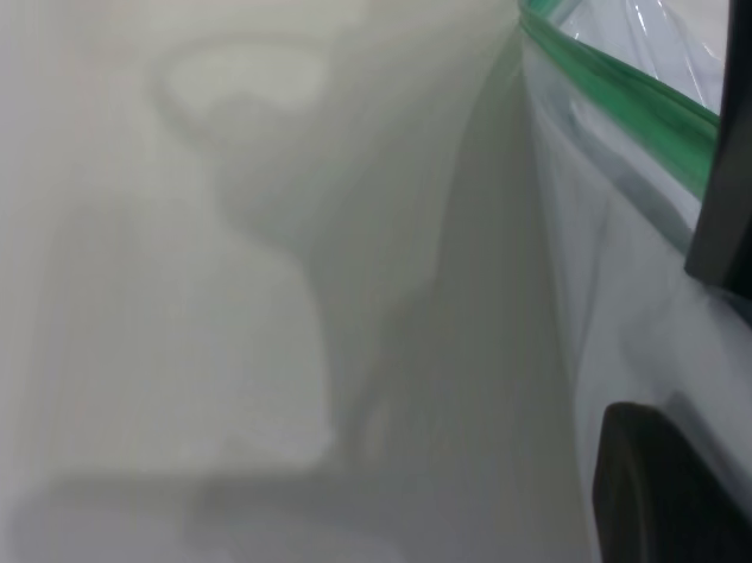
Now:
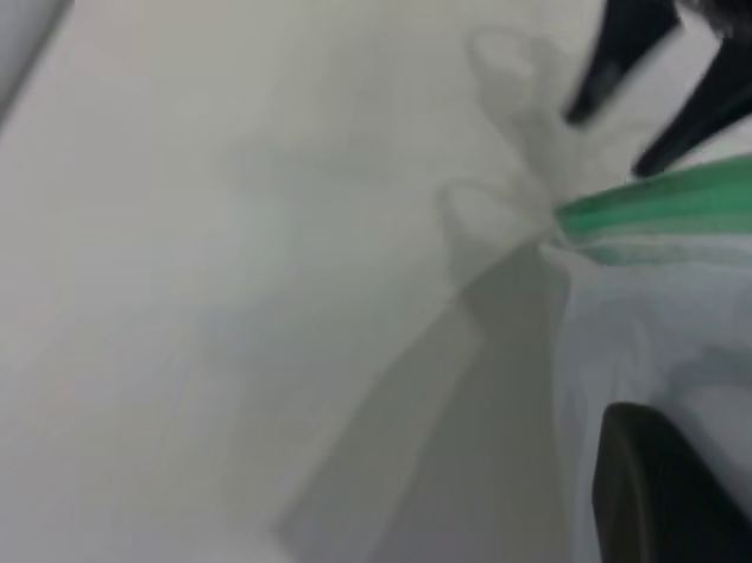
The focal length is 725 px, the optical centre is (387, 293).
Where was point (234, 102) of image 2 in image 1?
out of view
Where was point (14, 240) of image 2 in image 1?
out of view
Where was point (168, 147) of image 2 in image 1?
out of view
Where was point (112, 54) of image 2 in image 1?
out of view
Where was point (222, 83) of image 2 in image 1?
out of view
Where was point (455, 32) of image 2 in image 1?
out of view
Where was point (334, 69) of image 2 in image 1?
out of view
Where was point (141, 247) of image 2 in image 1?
out of view
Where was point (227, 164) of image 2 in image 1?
out of view
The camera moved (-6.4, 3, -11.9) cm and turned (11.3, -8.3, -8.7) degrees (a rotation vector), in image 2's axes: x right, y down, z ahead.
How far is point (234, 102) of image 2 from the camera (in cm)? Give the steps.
Match in image 1: out of view, so can't triangulate
Depth by eye: about 36.7 cm
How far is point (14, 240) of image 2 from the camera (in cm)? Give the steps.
Match in image 1: out of view, so can't triangulate
Depth by eye: about 30.2 cm
